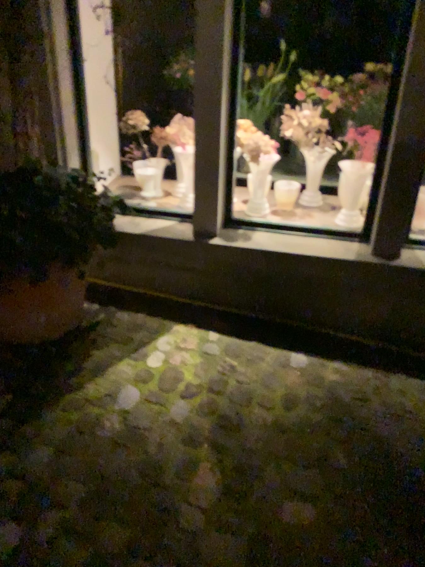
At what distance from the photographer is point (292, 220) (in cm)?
246

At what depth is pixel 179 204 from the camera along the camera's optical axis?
2905 mm

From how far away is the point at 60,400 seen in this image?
6.00ft

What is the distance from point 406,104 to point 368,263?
660mm

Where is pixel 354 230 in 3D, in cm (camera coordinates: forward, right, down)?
(237, 68, -26)

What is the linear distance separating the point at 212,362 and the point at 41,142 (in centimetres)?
129

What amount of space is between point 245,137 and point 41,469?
161cm

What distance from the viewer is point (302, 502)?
1.54 metres

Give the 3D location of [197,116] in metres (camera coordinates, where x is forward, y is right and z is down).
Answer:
(2.11, -0.06, -0.72)

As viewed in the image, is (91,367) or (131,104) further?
(131,104)

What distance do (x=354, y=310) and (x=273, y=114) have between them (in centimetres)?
141

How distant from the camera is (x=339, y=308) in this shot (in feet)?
7.58

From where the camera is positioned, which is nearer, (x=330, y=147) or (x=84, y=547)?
(x=84, y=547)

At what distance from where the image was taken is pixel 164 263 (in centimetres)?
242

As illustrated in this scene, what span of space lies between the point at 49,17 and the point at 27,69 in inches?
9.9

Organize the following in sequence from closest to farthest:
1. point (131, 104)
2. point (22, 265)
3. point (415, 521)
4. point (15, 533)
point (15, 533) → point (415, 521) → point (22, 265) → point (131, 104)

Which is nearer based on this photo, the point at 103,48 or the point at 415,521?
the point at 415,521

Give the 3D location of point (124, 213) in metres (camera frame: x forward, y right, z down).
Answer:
(2.20, -0.39, -0.31)

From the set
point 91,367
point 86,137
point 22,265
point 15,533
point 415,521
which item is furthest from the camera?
point 86,137

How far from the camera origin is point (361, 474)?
5.44 ft

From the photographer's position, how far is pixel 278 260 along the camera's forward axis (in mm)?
2251

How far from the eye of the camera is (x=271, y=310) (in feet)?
7.86

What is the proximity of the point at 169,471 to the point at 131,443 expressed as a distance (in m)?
0.17
